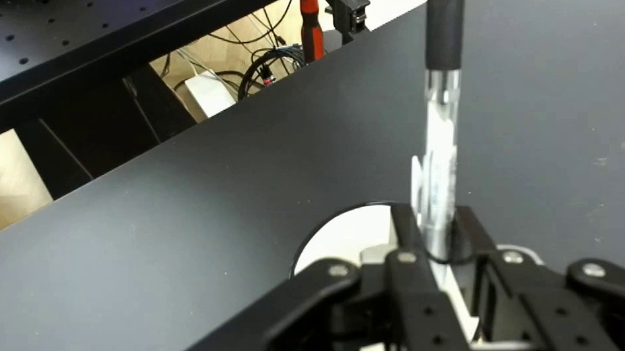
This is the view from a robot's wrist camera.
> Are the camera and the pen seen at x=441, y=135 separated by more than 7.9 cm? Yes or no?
Yes.
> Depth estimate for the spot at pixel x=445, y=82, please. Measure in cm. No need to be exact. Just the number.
14
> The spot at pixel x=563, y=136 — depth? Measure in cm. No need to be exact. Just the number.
37
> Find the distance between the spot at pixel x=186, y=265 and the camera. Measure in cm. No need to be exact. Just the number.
34
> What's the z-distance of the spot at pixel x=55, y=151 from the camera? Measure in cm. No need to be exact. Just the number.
51
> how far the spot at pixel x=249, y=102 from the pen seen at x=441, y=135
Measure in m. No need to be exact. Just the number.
0.28
